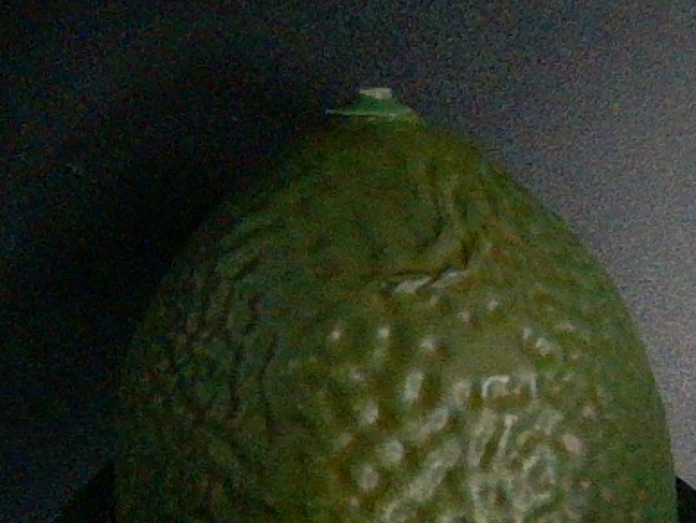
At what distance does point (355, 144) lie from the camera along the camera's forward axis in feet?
0.239

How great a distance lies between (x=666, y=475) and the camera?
72 mm

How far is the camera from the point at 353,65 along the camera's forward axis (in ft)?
0.365

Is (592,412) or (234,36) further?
(234,36)

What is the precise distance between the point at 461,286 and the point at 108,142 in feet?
0.239

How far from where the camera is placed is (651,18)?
108 mm

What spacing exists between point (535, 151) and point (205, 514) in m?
0.075

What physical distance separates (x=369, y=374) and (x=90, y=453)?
80 mm

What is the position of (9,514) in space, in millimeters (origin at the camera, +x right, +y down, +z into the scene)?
(-61, 45, 123)

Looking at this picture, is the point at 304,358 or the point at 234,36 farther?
the point at 234,36

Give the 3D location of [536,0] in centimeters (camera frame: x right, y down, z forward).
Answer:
(2.8, -3.8, 10.9)

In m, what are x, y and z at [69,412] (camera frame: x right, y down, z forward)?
(-0.048, 0.026, 0.120)

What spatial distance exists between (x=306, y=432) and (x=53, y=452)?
0.080 meters

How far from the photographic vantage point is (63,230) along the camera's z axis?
0.382 feet

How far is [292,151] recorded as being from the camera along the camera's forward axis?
0.075m

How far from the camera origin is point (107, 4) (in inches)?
4.40

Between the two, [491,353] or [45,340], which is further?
[45,340]

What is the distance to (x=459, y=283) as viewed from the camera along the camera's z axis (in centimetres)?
6.4

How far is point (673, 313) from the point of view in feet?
0.379

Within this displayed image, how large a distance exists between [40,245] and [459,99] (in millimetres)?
71

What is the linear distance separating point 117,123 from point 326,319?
0.222 feet
